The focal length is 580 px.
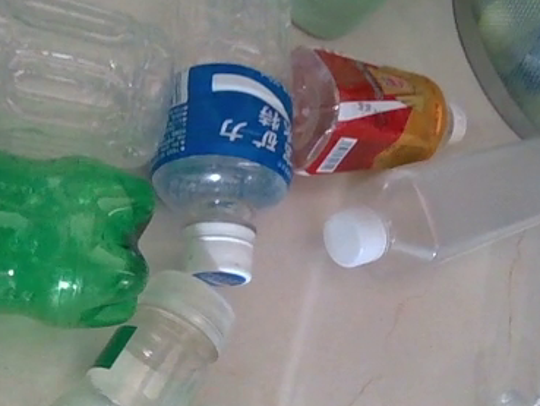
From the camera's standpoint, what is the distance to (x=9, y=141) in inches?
8.11

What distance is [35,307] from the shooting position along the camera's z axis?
189 mm

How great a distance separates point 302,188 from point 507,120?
0.760 ft

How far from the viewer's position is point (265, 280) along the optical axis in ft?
0.971

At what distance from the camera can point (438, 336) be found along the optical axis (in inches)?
13.72

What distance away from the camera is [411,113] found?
310 millimetres

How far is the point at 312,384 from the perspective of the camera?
29.0cm

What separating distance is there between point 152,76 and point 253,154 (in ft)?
0.162

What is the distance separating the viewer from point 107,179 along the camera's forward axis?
0.198 metres

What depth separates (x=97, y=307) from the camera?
19.4 cm

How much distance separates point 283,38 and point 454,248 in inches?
5.48

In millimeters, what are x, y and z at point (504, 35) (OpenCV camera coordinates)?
(179, -128, 436)

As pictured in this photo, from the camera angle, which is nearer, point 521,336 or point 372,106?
point 372,106

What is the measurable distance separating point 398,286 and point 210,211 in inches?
5.91

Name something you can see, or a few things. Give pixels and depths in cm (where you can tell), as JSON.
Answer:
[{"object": "flat clear bottle", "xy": [463, 205]}, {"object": "blue-labelled clear bottle", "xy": [223, 131]}, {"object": "red-labelled bottle", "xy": [368, 125], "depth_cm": 29.0}]

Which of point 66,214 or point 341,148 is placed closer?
point 66,214

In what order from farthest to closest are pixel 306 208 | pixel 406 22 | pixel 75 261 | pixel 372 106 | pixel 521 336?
pixel 406 22 → pixel 521 336 → pixel 306 208 → pixel 372 106 → pixel 75 261

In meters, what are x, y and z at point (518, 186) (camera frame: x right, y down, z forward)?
(0.154, -0.010, 0.348)
